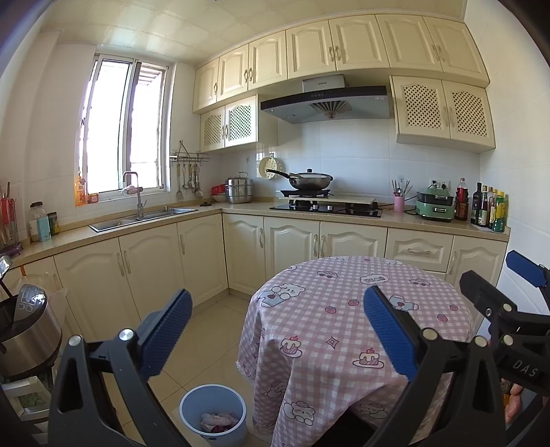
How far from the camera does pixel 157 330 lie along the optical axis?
0.244ft

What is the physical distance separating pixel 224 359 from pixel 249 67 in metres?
2.191

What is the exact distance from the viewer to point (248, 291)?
5.557 ft

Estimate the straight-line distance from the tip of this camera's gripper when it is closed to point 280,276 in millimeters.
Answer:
518

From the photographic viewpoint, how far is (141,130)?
1.561m

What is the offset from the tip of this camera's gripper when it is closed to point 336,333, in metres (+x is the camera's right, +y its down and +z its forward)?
(0.116, 0.168, 0.240)

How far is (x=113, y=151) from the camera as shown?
134.5 cm

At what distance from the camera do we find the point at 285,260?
1441 millimetres

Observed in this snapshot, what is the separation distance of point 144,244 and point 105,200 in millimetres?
671

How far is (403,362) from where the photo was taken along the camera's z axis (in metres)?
0.066

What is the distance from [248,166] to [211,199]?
52.8cm

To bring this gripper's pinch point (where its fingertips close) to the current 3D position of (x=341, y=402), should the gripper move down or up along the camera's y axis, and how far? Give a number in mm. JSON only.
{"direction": "down", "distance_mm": 241}

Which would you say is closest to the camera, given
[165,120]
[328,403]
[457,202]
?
[328,403]

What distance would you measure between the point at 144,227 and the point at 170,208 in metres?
0.725

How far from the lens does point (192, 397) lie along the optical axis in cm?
57.5

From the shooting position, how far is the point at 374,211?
1285 mm

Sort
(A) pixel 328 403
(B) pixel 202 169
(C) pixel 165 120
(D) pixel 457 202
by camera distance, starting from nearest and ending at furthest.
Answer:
(A) pixel 328 403 → (D) pixel 457 202 → (C) pixel 165 120 → (B) pixel 202 169

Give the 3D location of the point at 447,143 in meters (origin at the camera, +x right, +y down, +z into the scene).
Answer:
(1.206, -0.607, 1.041)

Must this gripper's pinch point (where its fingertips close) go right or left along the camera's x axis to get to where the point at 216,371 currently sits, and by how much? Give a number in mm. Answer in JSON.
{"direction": "left", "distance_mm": 345}

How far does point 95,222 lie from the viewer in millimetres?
1188

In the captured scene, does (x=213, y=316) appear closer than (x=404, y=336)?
No

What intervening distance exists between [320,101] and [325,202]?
690mm

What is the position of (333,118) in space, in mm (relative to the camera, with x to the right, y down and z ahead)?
(434, -858, 1429)

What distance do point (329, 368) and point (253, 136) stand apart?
175.5cm

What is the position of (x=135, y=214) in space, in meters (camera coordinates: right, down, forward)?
(-1.168, -0.127, 1.469)

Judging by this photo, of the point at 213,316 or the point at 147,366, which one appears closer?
the point at 147,366

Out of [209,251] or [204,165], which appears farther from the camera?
[204,165]
